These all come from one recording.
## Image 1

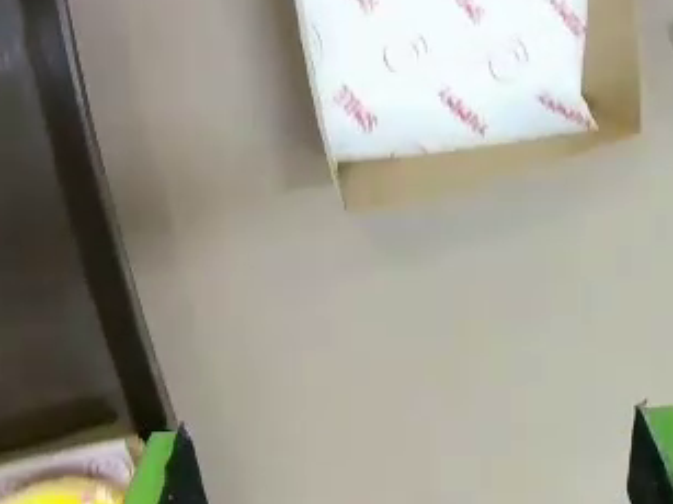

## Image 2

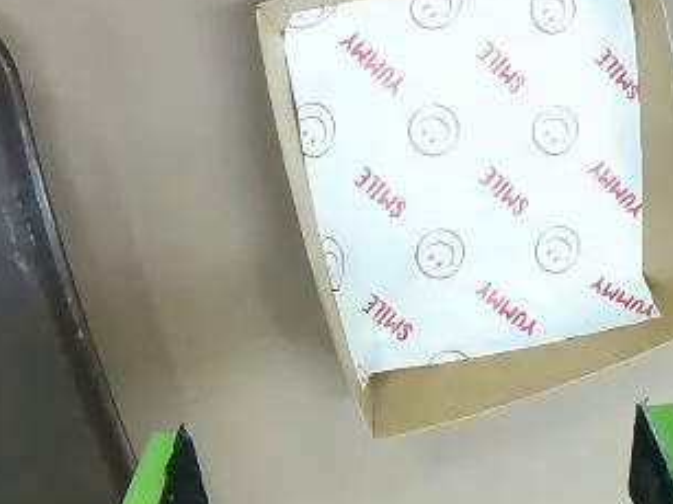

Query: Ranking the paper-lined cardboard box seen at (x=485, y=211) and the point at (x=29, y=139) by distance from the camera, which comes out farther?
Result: The paper-lined cardboard box seen at (x=485, y=211)
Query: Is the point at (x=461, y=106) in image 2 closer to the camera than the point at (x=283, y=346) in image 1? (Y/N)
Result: Y
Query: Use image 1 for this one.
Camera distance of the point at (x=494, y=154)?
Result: 304 mm
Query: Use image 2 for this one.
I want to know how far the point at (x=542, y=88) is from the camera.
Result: 268 mm
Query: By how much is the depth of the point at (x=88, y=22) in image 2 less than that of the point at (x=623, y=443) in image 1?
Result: 147 mm
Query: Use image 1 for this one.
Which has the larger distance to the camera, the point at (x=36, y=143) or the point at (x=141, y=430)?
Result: The point at (x=141, y=430)
